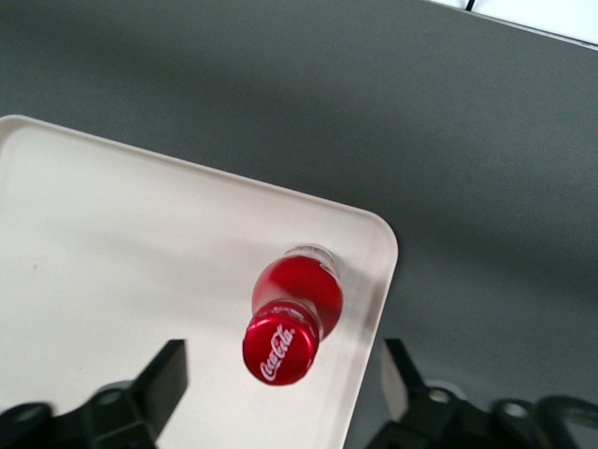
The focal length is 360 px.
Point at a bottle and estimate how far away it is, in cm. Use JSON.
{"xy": [295, 329], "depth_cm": 15.6}
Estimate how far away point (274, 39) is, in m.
0.32
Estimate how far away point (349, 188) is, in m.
0.32
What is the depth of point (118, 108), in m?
0.32
